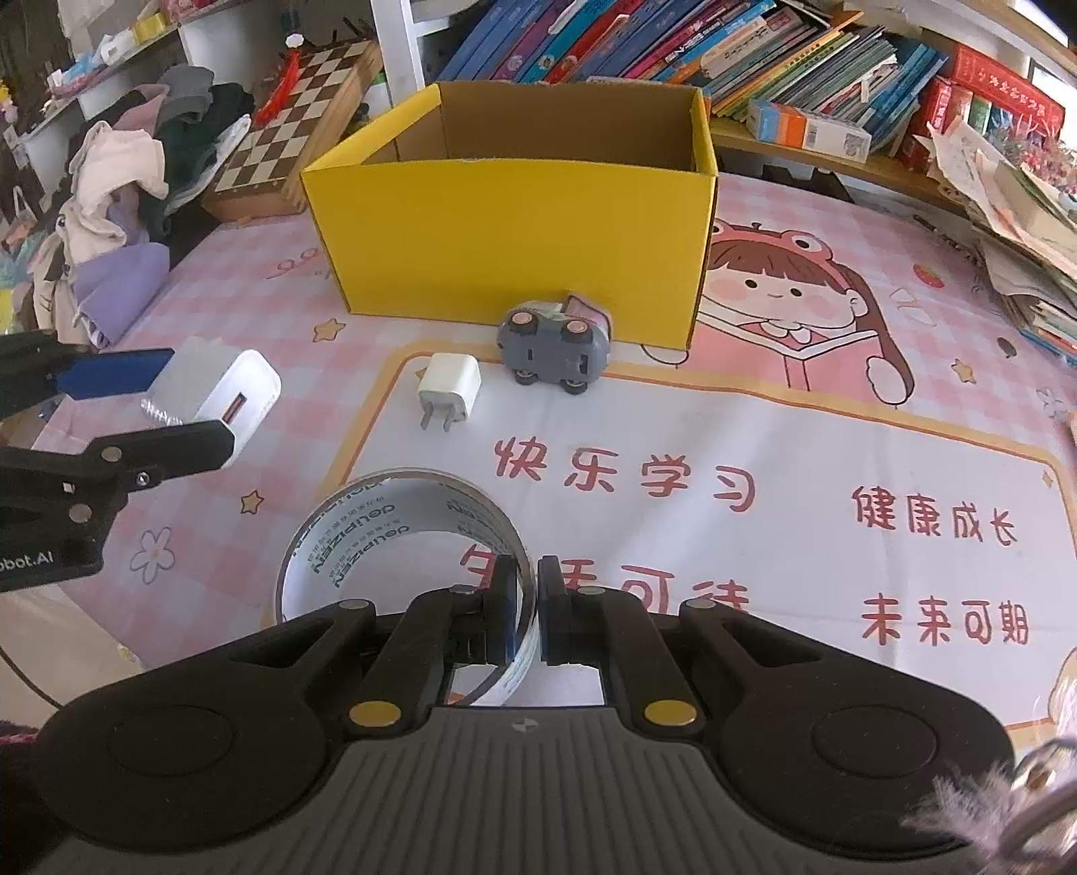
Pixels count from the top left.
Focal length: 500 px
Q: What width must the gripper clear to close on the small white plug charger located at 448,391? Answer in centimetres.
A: 3.2 centimetres.
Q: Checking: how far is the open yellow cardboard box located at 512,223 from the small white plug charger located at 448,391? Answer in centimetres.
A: 9.7 centimetres.
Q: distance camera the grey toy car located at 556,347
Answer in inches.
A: 10.4 inches.
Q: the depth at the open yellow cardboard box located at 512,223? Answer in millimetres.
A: 251 millimetres.
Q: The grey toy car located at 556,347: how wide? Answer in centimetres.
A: 6.2 centimetres.
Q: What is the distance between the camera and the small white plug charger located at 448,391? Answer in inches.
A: 10.1 inches.
